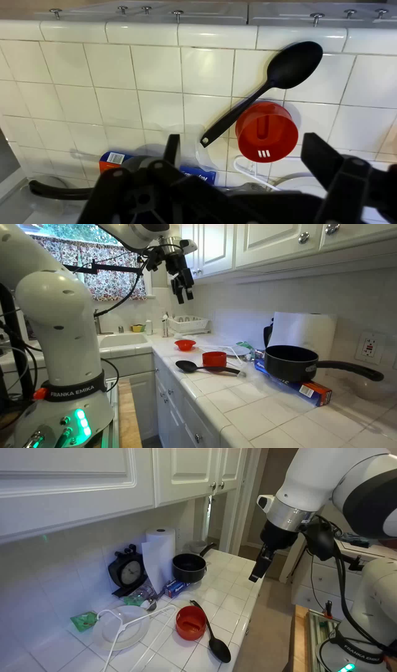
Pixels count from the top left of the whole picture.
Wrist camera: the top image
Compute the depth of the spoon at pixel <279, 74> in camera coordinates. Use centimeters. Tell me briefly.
43.9 centimeters from the camera.
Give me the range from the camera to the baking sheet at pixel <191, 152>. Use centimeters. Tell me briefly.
The depth is 60.6 centimeters.
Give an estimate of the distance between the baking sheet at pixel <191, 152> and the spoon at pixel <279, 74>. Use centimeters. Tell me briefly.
It's about 30.2 centimeters.
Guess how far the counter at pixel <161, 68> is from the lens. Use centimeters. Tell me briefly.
The counter at pixel <161, 68> sits about 50.1 centimeters away.
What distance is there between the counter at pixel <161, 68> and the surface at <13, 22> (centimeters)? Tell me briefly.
It's about 35.7 centimeters.
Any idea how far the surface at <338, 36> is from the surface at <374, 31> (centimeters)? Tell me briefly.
Roughly 5.5 centimeters in a straight line.
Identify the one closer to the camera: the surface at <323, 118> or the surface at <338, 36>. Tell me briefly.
Going with the surface at <338, 36>.
